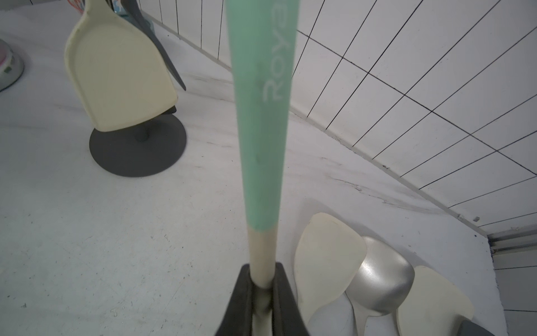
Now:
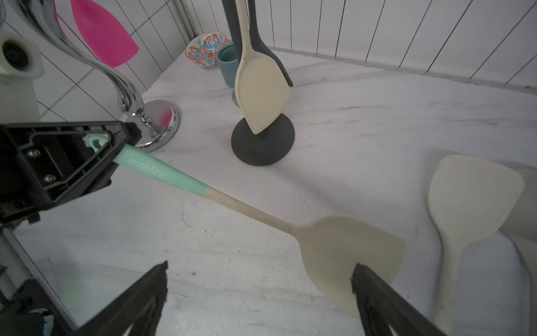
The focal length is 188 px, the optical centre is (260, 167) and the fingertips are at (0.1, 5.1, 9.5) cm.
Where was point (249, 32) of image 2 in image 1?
out of view
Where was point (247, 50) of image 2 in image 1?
[96, 5]
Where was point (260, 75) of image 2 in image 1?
[123, 53]
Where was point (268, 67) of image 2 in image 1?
[146, 47]
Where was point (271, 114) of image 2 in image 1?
[137, 113]
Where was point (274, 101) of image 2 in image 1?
[146, 98]
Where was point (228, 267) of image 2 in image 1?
out of view
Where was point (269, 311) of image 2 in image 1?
out of view
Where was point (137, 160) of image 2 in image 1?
out of view
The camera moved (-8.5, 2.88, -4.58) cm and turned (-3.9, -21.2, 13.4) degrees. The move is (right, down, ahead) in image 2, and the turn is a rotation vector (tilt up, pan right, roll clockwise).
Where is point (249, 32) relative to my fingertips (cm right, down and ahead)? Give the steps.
Match in image 1: out of view, so can't triangulate
Depth ≈ 24.8 cm
Right of the camera ≈ -1.4 cm
Down from the camera ≈ -16.7 cm
Offset = (right, down, depth) − fingertips = (-1.4, -16.7, 24.8) − (0.1, 5.1, 9.5) = (-1.5, -21.8, 15.3) cm
Between the fingers? no
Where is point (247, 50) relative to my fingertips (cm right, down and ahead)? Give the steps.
Match in image 1: (96, 5)
Lens distortion: small
With the camera's turn undone = (96, 5) rotated by (3.9, 21.2, -13.4) degrees = (161, 51)
Disparity in x = 161 − 247 = -86 px
Pixels from centre = 161 − 260 = -99 px
Depth = (focal length × move right − pixels from centre × move ahead) / disparity = (188 × (-8.5) − (-99) × (-4.58)) / (-86) = (-1598 − 453.42) / (-86) = -2051.42 / (-86) = 23.9 cm
Right of the camera ≈ -1.6 cm
Down from the camera ≈ -14.0 cm
Offset = (right, down, depth) − fingertips = (-1.6, -14.0, 23.9) − (0.1, 5.1, 9.5) = (-1.7, -19.1, 14.4) cm
Between the fingers? no
